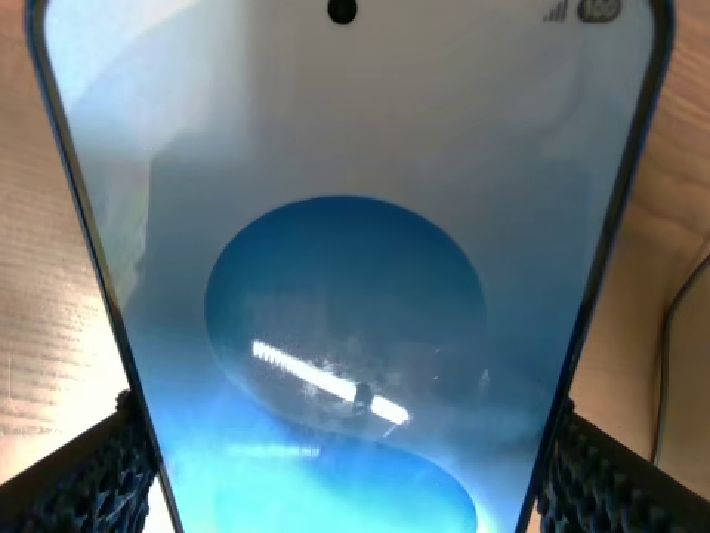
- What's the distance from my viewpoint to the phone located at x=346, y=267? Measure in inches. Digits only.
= 3.0
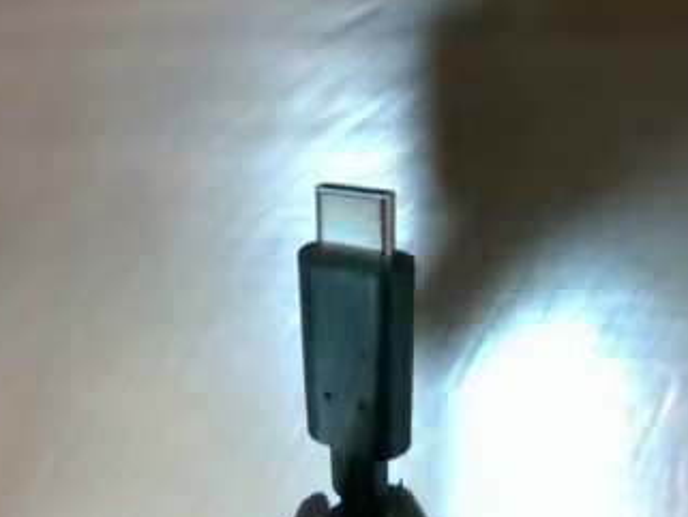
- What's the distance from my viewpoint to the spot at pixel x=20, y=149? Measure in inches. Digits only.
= 4.4
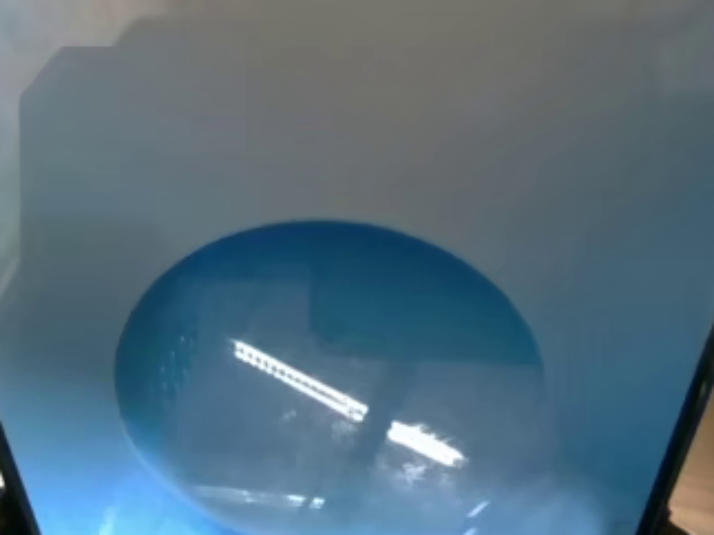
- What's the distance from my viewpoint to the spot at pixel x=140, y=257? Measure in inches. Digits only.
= 2.8
